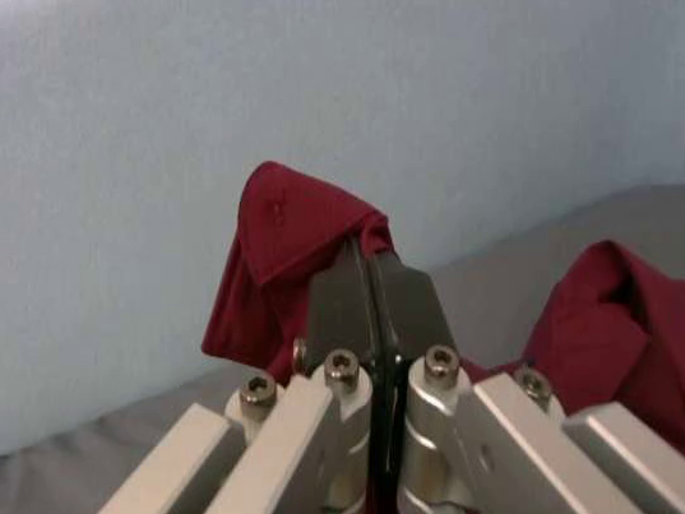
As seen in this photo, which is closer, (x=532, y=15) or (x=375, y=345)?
(x=375, y=345)

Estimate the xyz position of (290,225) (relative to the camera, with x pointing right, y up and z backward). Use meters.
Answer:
(-0.018, 0.008, -0.141)

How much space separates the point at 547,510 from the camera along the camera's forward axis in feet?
0.210

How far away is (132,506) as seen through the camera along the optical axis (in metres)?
0.061

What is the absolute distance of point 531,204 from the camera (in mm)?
588

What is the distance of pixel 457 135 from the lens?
1.688 ft

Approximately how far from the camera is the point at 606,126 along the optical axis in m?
0.578

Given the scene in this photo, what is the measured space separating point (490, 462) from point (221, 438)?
0.162 feet

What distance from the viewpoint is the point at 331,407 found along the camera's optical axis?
0.260ft

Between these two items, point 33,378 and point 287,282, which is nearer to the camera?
point 287,282

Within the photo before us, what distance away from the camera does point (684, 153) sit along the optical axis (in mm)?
595

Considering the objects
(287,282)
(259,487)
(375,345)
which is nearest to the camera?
(259,487)

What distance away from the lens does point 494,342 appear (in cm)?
43.9

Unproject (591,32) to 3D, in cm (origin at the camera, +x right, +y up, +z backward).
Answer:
(30.0, 20.3, -51.7)

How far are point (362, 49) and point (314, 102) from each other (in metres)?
0.066

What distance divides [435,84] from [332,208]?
0.383 m

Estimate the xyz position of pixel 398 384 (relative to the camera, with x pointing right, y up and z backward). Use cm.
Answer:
(1.3, -2.2, -9.6)

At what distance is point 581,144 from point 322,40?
377mm

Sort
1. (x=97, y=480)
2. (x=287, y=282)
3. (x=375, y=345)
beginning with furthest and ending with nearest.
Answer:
(x=97, y=480) → (x=287, y=282) → (x=375, y=345)

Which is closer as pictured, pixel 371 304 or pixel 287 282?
pixel 371 304

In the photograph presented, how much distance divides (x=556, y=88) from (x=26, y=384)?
700mm

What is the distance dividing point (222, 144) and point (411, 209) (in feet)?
0.787

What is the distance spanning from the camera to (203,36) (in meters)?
0.395
